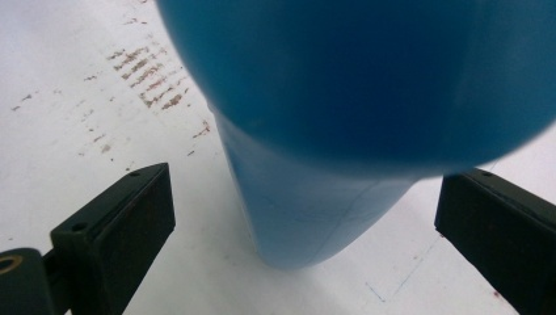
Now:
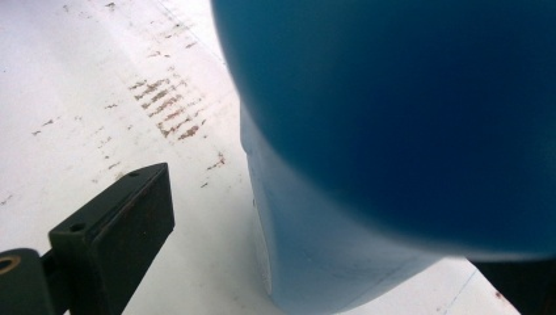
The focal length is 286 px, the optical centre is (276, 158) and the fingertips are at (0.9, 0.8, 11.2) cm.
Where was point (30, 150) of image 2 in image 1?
[12, 125]
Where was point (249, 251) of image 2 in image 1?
[237, 213]
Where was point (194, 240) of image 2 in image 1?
[184, 206]
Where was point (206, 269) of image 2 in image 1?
[197, 232]
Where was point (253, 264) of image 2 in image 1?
[242, 225]
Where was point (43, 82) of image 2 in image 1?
[16, 54]
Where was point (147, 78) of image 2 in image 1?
[125, 47]
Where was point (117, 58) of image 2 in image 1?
[91, 27]
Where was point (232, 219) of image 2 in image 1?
[220, 185]
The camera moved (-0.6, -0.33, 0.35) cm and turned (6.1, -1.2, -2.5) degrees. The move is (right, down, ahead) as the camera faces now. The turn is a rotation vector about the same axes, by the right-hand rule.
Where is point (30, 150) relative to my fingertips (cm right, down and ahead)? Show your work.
In image 1: (12, 125)
Lens distortion: small
Without the rotation = (12, 125) rotated by (-6.1, 1.2, 2.5) degrees = (26, 145)
Parallax in y = 145 − 150 = -5 px, too small to triangulate
Estimated depth ≈ 19.6 cm
Right of the camera ≈ -17.1 cm
Down from the camera ≈ -0.5 cm
Offset = (right, down, depth) − fingertips = (-17.1, -0.5, 19.6) − (0.9, 0.8, 11.2) = (-18.0, -1.3, 8.4) cm
Would closing now pinch that exact spot? no
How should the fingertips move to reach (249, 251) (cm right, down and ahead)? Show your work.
In image 1: (237, 213)
Lens distortion: small
Without the rotation = (237, 213) rotated by (-6.1, 1.2, 2.5) degrees = (239, 243)
Parallax in x = 239 − 249 = -10 px
Pixels from centre = 239 − 276 = -37 px
Depth = (focal length × move right − pixels from centre × move ahead) / parallax = (286 × (-0.6) − (-37) × 0.35) / (-10) = (-171.6 − (-12.95)) / (-10) = -158.65 / (-10) = 15.9 cm
Right of the camera = (x − centre x) × depth / focal length = (249 − 276) × 15.9 / 286 = -1.5 cm
Down from the camera = (y − centre y) × depth / focal length = (251 − 158) × 15.9 / 286 = 5.2 cm
Offset = (right, down, depth) − fingertips = (-1.5, 5.2, 15.9) − (0.9, 0.8, 11.2) = (-2.4, 4.4, 4.7) cm
Would closing now pinch that exact spot? no
